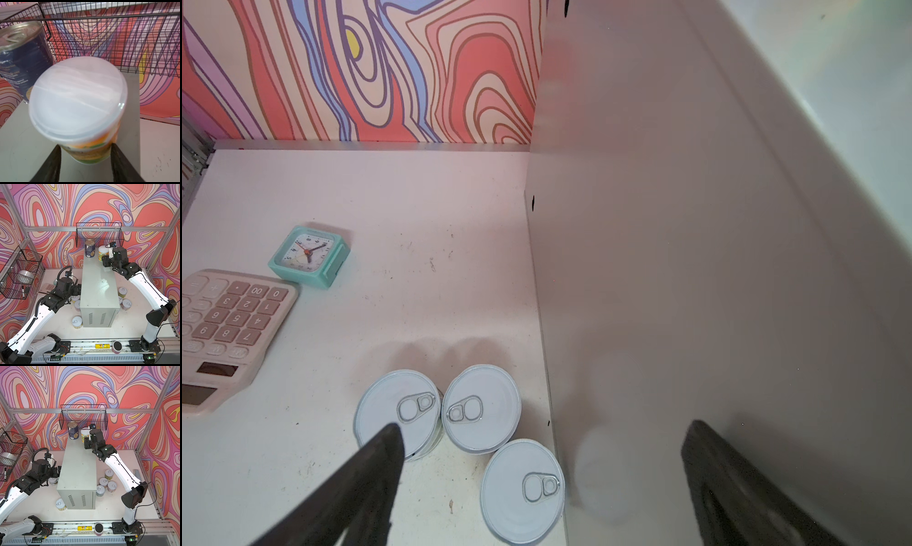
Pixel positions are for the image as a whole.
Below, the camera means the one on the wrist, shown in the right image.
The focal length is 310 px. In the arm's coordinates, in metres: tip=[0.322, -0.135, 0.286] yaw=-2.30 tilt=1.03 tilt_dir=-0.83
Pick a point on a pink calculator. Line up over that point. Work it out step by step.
Pink calculator: at (201, 329)
Where the gripper would land: (498, 462)
Gap right in the picture ~ -0.317 m
Gap up in the picture ~ 0.114 m
Picture right, in the arm's axes = (cos(yaw), sin(yaw)) = (cos(-2.30), sin(-2.30)) = (-0.666, -0.746)
Picture up, in the arm's axes = (-sin(yaw), cos(yaw)) = (0.746, -0.666)
Move = gap right * picture right + gap up * picture up = -0.317 * (-0.666, -0.746) + 0.114 * (0.746, -0.666) = (0.296, 0.161) m
New position = tip + move = (0.322, -0.135) + (0.296, 0.161) = (0.618, 0.026) m
Distance to move = sqrt(0.296**2 + 0.161**2) = 0.337 m
Already lined up (within 0.02 m)? 0.337 >= 0.02, so no
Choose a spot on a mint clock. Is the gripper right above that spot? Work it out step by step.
Mint clock: at (309, 256)
Where the gripper would land: (498, 462)
Gap right in the picture ~ -0.243 m
Gap up in the picture ~ 0.206 m
Picture right, in the arm's axes = (cos(yaw), sin(yaw)) = (cos(-2.30), sin(-2.30)) = (-0.666, -0.746)
Picture up, in the arm's axes = (-sin(yaw), cos(yaw)) = (0.746, -0.666)
Move = gap right * picture right + gap up * picture up = -0.243 * (-0.666, -0.746) + 0.206 * (0.746, -0.666) = (0.316, 0.044) m
New position = tip + move = (0.322, -0.135) + (0.316, 0.044) = (0.638, -0.091) m
Distance to move = sqrt(0.316**2 + 0.044**2) = 0.319 m
Lined up (within 0.02 m)? 0.319 >= 0.02, so no
